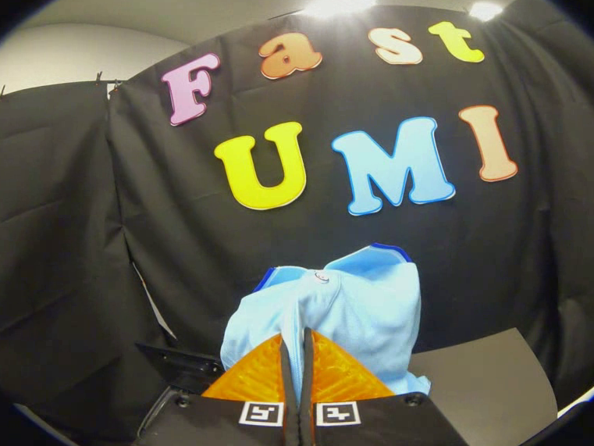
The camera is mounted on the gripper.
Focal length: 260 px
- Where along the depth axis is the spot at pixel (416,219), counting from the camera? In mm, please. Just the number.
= 770
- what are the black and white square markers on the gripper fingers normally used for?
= They're normally used so a camera can identify and track the position of the part they're attached to.
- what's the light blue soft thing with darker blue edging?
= a piece of fabric, maybe a garment
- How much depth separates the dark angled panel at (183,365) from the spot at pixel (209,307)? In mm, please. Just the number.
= 489
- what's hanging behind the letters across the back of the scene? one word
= Curtain
